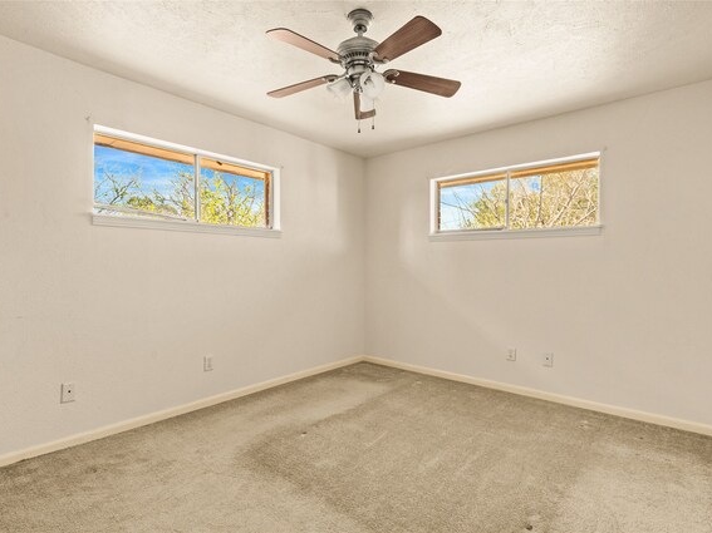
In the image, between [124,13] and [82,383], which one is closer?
[124,13]

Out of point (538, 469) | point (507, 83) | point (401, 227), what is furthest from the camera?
point (401, 227)

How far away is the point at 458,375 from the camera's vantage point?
4.27 meters

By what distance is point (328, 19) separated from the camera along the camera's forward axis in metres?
2.22

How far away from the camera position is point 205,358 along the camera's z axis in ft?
11.4

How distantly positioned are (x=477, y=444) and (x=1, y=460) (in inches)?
114

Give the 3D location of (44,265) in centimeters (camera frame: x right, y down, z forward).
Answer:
(-197, -1, 259)

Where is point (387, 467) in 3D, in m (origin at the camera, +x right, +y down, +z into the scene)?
(0.19, 1.18, 2.43)

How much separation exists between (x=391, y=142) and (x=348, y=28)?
7.23ft

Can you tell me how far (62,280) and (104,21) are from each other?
5.20ft

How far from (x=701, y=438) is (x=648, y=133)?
225 centimetres

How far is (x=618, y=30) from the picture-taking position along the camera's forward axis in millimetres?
2321

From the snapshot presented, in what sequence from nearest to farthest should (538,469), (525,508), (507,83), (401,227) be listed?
(525,508) < (538,469) < (507,83) < (401,227)

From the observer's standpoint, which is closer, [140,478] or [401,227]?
[140,478]

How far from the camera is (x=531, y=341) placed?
3789 millimetres

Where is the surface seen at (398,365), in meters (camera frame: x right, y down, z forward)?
(0.50, 1.15, 4.78)

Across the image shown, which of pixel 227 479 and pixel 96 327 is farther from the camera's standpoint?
pixel 96 327

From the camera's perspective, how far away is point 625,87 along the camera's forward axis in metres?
3.05

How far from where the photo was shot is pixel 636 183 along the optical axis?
324 centimetres

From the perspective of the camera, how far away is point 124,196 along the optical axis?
3088 mm

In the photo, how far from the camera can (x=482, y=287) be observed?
4111 millimetres

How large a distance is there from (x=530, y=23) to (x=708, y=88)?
1708 mm

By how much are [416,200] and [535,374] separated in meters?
2.17
